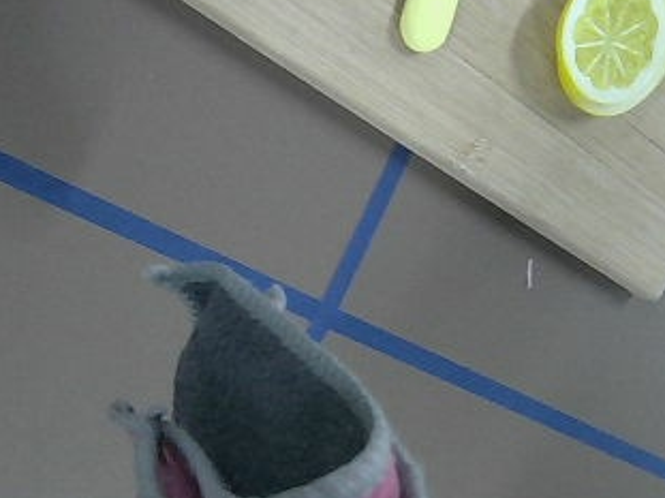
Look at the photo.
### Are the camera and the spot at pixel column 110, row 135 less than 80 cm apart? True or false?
true

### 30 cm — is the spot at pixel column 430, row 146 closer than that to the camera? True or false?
false

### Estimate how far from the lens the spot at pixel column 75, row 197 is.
37.7 cm

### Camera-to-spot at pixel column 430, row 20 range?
41.0 cm

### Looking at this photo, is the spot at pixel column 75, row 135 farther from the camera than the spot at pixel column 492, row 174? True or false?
false

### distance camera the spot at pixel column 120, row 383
40.2 cm

